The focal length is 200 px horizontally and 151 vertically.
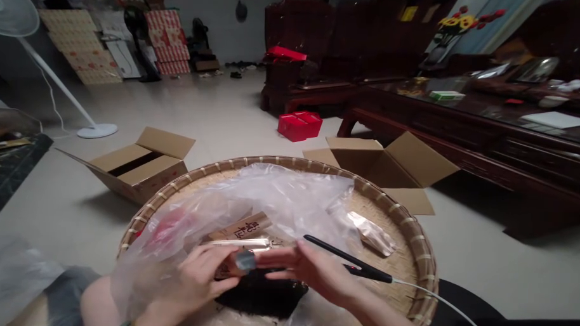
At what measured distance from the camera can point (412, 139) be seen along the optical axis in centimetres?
108.0

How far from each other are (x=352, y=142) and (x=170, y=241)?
1125 millimetres

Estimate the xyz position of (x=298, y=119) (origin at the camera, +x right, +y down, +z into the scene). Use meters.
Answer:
(0.055, -0.468, 1.806)

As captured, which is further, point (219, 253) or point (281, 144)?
point (281, 144)

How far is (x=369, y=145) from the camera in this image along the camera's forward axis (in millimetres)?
1234

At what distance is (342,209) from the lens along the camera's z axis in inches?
20.69

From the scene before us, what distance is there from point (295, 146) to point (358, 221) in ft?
4.02

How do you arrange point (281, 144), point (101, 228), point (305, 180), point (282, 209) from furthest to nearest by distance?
point (281, 144) > point (101, 228) > point (305, 180) > point (282, 209)

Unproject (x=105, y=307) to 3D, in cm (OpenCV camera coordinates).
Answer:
(-33.1, 34.4, 25.3)

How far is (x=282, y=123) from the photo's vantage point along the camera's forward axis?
1850 mm

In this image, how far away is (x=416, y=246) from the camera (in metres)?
0.46

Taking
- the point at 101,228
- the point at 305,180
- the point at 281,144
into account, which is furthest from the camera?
the point at 281,144

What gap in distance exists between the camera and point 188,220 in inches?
12.56

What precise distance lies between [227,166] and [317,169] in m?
0.32

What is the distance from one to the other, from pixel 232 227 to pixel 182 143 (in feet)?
2.46

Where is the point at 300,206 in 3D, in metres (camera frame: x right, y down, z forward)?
(0.024, 0.140, 0.480)

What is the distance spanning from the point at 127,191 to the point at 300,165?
80.2 centimetres

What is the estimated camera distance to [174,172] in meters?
0.88

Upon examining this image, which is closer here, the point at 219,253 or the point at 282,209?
the point at 219,253

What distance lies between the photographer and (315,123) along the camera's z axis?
1.85 m

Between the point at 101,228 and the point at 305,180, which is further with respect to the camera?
the point at 101,228

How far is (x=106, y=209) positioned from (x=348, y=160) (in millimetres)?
1417

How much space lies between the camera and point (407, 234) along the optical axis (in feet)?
1.65
